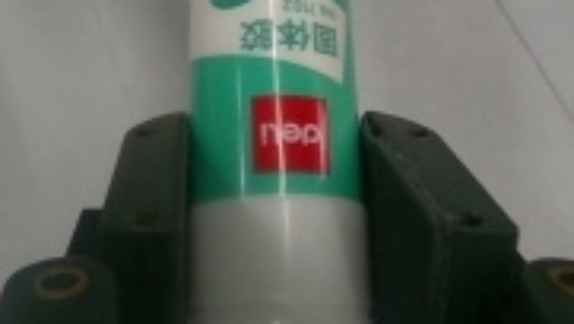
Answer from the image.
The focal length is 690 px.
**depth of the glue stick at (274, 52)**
8.7 cm

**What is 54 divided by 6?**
Nine

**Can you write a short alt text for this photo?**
A green and white glue stick with a red logo sits between two dark gripper jaws above a pale surface.

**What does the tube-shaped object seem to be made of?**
Smooth plastic

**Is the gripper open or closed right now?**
The gripper's jaws are closed around an object, with one on each side of it.

